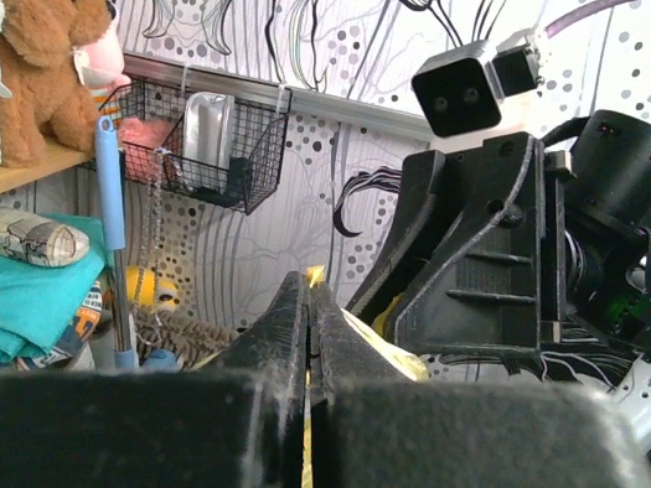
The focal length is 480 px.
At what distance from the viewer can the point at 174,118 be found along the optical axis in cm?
77.1

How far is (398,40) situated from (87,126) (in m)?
0.419

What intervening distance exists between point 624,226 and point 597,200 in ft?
0.063

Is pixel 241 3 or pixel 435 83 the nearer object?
pixel 435 83

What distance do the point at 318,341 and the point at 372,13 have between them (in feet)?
2.162

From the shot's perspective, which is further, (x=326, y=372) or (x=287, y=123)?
(x=287, y=123)

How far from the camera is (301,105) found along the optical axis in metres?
0.710

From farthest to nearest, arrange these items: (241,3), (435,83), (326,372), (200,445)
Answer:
(241,3) → (435,83) → (326,372) → (200,445)

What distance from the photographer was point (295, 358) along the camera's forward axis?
0.086 m

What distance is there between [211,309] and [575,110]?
695 mm

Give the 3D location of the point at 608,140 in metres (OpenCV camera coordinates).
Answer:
(0.134, -0.049, 0.229)

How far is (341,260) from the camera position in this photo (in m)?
0.823

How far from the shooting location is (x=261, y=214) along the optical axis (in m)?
0.826

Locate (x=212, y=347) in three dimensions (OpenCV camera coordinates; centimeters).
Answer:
(-18.0, 16.5, 76.9)

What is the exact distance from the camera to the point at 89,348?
594 millimetres

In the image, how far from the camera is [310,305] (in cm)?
11.9

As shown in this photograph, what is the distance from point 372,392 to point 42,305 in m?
0.518

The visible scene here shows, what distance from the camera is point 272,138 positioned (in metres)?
0.734

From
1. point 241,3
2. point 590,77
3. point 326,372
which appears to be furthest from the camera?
point 241,3

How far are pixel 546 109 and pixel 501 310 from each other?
1.835ft

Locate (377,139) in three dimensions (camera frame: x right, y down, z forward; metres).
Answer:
(0.078, -0.157, 0.725)

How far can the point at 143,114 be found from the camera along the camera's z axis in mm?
779

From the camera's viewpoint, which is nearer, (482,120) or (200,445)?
(200,445)
